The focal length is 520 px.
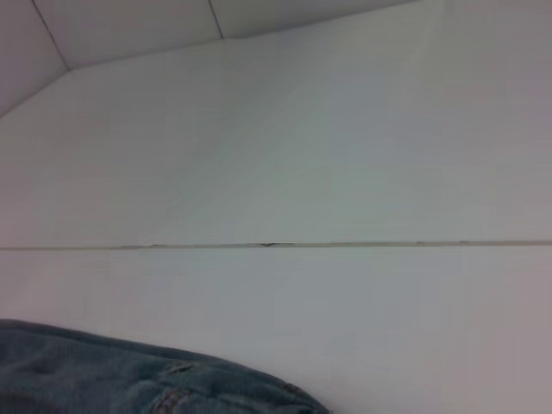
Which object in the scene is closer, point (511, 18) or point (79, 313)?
point (79, 313)

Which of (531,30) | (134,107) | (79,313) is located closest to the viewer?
(79,313)

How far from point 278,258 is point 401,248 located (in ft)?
0.299

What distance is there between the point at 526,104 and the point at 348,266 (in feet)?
0.782

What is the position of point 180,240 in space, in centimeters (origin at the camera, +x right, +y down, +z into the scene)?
(-8.8, 2.8, 45.4)

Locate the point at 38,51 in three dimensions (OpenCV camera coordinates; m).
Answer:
(-0.466, -0.301, 1.010)

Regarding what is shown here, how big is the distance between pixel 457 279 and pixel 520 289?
0.035 m

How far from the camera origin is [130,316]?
0.386m

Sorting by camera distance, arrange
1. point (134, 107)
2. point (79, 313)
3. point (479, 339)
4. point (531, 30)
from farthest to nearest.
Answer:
point (134, 107)
point (531, 30)
point (79, 313)
point (479, 339)

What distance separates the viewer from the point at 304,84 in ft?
2.211

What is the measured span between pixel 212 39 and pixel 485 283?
0.770 metres

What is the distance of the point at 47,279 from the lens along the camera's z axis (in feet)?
1.545

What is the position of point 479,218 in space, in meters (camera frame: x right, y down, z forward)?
(0.134, 0.007, 0.358)

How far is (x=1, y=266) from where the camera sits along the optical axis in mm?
520

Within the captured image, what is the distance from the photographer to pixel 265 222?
1.430 feet

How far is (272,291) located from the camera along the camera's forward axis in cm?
36.0

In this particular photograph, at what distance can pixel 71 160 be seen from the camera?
70.5cm

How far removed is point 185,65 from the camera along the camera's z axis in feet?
3.064

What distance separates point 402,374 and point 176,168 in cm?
38.0

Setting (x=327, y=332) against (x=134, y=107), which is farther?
(x=134, y=107)

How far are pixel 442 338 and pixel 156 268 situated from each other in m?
0.239

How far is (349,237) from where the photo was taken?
383 millimetres

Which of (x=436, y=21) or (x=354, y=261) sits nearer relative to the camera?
(x=354, y=261)
